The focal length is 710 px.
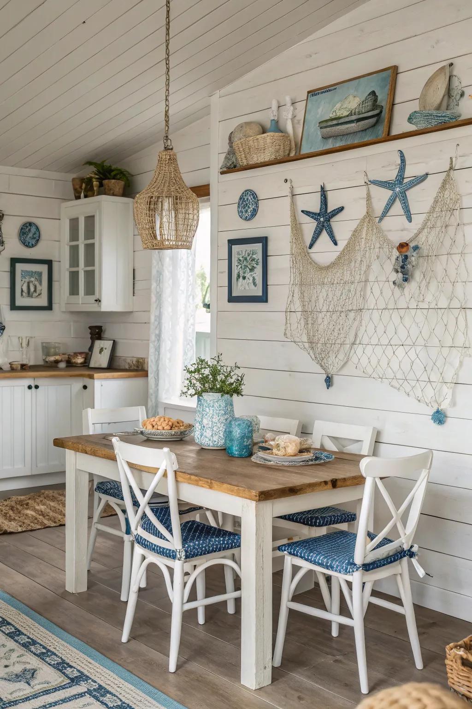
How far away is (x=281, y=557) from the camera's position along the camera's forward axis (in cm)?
386

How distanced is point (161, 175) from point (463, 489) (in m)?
1.86

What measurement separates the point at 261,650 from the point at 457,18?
266 cm

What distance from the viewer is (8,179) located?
5.43m

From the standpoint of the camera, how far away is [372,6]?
3400 millimetres

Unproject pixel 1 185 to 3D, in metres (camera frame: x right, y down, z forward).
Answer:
(-1.78, -1.28, 5.39)

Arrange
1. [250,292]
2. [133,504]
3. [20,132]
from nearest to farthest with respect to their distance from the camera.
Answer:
[133,504]
[250,292]
[20,132]

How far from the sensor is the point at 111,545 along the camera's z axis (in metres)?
4.07

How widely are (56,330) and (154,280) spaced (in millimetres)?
1122

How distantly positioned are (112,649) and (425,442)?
5.19 feet

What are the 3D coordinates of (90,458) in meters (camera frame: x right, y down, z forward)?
(-0.66, 0.47, 3.20)

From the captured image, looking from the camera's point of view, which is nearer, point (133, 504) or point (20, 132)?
point (133, 504)

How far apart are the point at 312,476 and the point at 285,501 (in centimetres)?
17

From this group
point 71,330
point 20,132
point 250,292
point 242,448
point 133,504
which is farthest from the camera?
point 71,330

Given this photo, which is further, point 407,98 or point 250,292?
point 250,292

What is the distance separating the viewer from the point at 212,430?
3.04 metres

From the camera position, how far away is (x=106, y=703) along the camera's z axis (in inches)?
90.7

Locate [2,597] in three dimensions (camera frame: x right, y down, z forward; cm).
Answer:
(-106, 110, 322)

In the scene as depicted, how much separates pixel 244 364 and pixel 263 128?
1.34 metres

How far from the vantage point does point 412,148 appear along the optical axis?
3195 millimetres

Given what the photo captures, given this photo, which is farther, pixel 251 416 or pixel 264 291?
pixel 264 291

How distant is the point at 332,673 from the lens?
2559 millimetres

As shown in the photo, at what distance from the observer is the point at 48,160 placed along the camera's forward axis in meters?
5.39
